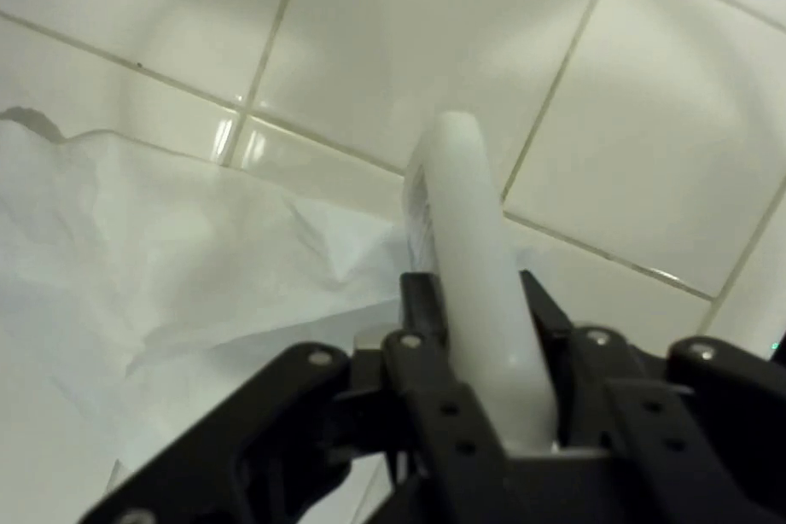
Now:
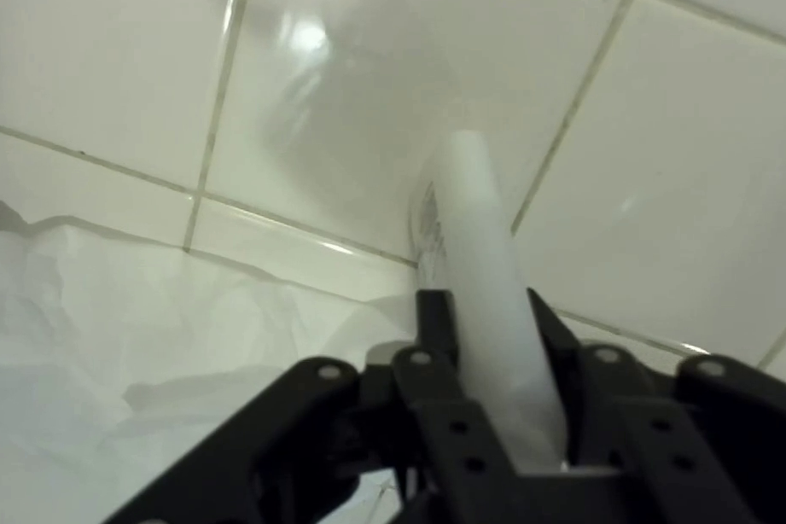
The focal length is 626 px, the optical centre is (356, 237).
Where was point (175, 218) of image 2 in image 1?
[219, 134]
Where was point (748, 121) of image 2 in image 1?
[704, 64]
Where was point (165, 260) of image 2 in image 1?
[203, 177]
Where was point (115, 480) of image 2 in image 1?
[107, 441]
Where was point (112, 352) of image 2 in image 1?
[137, 271]
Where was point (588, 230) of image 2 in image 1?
[585, 158]
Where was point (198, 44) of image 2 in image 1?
out of view
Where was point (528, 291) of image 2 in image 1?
on the gripper
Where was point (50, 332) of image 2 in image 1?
[75, 248]
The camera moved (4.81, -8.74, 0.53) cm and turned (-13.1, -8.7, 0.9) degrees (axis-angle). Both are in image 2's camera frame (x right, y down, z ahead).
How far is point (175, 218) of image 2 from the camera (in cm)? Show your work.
Match in image 1: (219, 134)
Lens distortion: small
Without the rotation = (219, 134) rotated by (13.1, 8.7, -0.9) degrees = (308, -16)
Parallax in y = -16 - 218 = -234 px
Pixels from centre = -16 - 237 = -253 px
Depth = (focal length · move down - pixels from centre · move ahead) / parallax = (626 · (-8.74) - (-253) · 0.53) / (-234) = (-5471.24 - (-134.09)) / (-234) = -5337.15 / (-234) = 22.8 cm
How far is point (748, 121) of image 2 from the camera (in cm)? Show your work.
Match in image 1: (704, 64)
Lens distortion: small
Without the rotation = (704, 64) rotated by (13.1, 8.7, -0.9) degrees = (884, -143)
Parallax in y = -143 - 121 = -264 px
Pixels from centre = -143 - 237 = -380 px
Depth = (focal length · move down - pixels from centre · move ahead) / parallax = (626 · (-8.74) - (-380) · 0.53) / (-264) = (-5471.24 - (-201.4)) / (-264) = -5269.84 / (-264) = 20.0 cm
